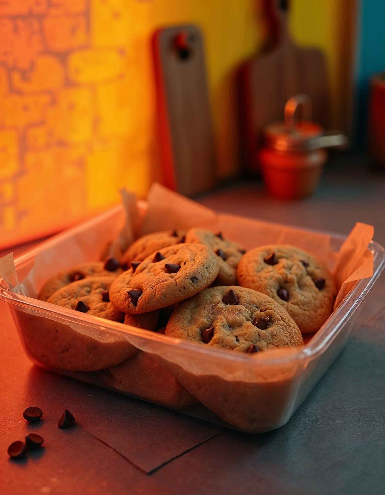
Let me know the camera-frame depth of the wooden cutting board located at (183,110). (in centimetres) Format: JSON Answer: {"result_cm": 78.5}
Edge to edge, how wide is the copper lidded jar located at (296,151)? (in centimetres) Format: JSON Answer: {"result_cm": 5.9}
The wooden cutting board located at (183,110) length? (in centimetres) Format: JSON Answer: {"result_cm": 14.9}
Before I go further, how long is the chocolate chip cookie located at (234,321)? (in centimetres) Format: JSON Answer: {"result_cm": 7.6}
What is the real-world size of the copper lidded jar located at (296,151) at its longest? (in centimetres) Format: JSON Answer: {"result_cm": 9.3}
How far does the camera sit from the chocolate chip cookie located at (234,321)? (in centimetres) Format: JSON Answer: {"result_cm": 52.8}
